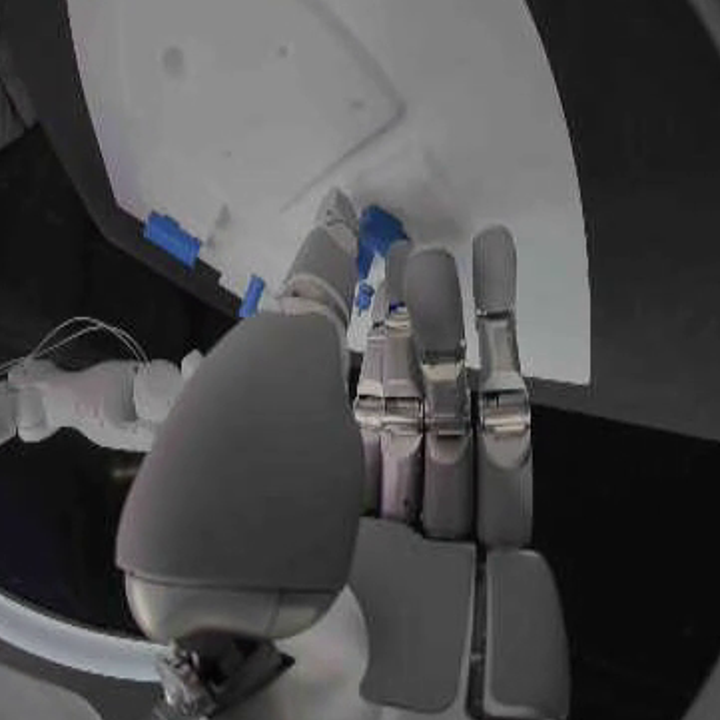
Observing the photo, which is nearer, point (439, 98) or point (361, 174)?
point (439, 98)

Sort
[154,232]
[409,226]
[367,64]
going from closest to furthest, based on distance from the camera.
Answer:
[367,64]
[409,226]
[154,232]

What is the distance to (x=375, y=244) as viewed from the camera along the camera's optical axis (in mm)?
127

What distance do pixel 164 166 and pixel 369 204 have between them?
151 mm

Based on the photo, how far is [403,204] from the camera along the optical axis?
0.125m

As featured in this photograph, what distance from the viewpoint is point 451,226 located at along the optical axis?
0.125 metres

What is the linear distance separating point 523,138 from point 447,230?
55 mm

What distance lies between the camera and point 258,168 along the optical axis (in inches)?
5.00

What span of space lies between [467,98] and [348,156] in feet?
0.189

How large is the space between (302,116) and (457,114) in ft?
0.199

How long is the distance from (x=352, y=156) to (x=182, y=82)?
0.088m

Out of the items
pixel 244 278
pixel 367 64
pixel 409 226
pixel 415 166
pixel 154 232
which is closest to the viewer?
pixel 367 64

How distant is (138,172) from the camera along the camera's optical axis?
0.157m

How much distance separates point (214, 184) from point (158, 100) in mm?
62

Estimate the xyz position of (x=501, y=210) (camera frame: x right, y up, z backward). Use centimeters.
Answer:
(6.4, 5.3, -10.6)

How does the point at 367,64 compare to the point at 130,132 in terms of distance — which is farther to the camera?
the point at 130,132

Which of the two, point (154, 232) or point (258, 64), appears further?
point (154, 232)

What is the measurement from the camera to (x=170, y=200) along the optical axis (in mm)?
177

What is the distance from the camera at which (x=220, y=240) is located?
234mm

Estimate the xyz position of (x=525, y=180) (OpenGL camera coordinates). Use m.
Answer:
(0.068, 0.057, -0.090)

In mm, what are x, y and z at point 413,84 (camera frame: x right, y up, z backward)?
(21, 77, -76)

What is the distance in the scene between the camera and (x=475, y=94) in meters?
0.071

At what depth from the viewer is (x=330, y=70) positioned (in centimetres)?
7.3
